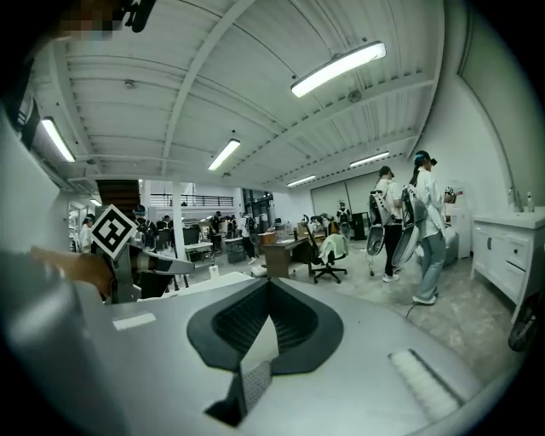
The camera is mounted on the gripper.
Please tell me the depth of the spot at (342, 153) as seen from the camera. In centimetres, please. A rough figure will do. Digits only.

321

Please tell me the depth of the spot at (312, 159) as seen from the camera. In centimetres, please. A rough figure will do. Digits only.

366

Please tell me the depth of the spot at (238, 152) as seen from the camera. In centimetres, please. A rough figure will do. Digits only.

287

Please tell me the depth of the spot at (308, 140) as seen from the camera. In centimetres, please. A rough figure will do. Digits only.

271

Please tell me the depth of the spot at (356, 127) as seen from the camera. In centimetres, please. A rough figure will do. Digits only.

218

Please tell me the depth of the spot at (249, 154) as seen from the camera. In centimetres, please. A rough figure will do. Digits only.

304

